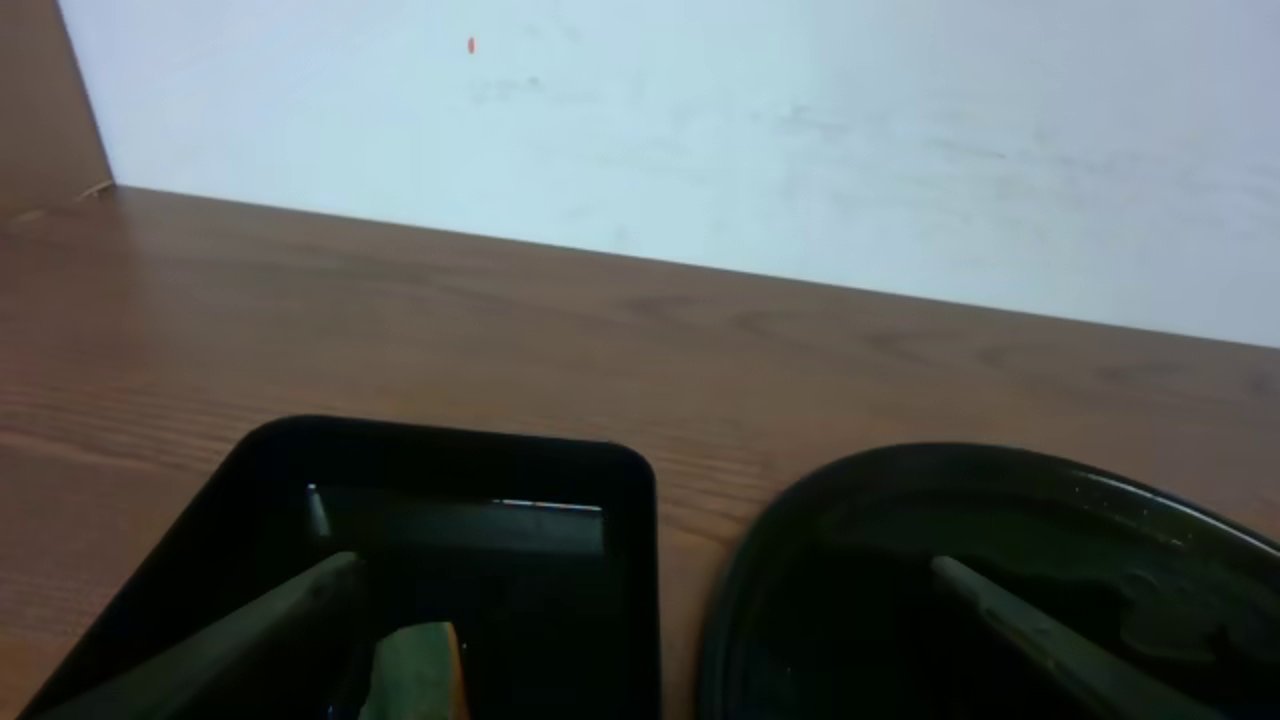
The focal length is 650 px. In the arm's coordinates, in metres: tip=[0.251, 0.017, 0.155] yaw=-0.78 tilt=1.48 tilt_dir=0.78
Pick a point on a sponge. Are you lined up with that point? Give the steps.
Sponge: at (423, 669)
Where the gripper would land if it went straight down: below the picture
Error right in the picture ≈ -0.058 m
Error up in the picture ≈ 0.072 m
Picture right, in the arm's axes = (cos(yaw), sin(yaw)) = (cos(-0.78), sin(-0.78)) = (0.711, -0.703)
Picture up, in the arm's axes = (-sin(yaw), cos(yaw)) = (0.703, 0.711)
Move = error right × picture right + error up × picture up = -0.058 × (0.711, -0.703) + 0.072 × (0.703, 0.711) = (0.009, 0.092) m
Target = tip + move = (0.251, 0.017) + (0.009, 0.092) = (0.260, 0.109) m
Distance to move = √(0.009² + 0.092²) = 0.092 m
Lined up (within 0.02 m)? 0.092 ≥ 0.02, so no
